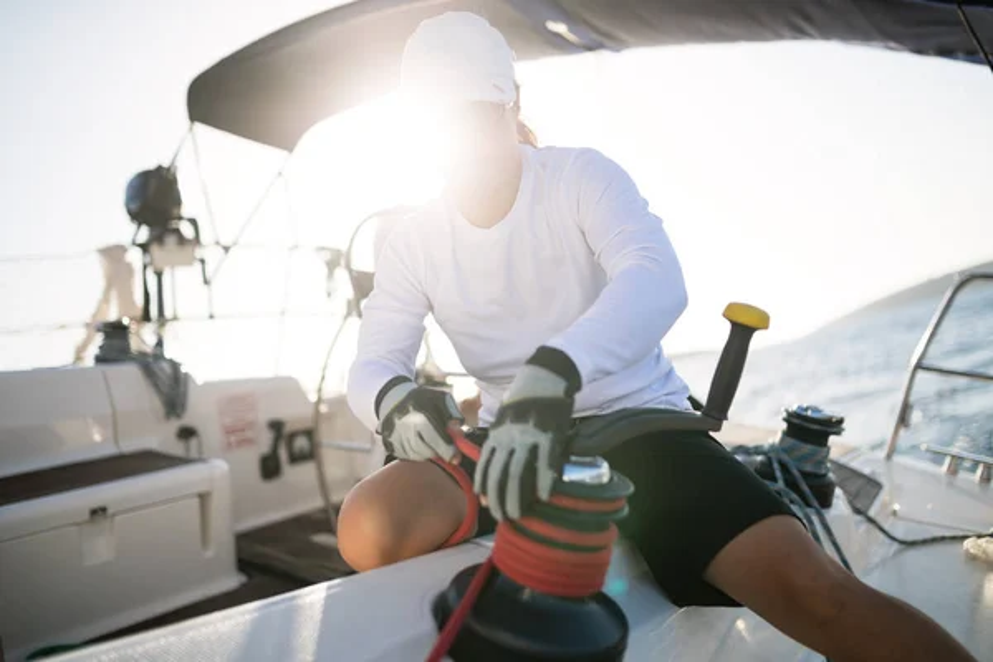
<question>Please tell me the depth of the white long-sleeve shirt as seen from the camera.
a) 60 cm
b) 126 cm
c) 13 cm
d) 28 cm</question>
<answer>b) 126 cm</answer>
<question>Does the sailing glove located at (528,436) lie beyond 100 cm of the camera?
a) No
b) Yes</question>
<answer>a) No</answer>
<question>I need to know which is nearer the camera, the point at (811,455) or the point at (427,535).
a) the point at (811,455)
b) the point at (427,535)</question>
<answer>b) the point at (427,535)</answer>
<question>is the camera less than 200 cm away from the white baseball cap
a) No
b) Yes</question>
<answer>b) Yes</answer>
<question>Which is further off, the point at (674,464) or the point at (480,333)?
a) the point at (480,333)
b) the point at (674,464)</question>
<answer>a) the point at (480,333)</answer>
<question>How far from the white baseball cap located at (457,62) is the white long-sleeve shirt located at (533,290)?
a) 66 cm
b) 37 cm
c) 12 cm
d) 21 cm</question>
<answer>b) 37 cm</answer>
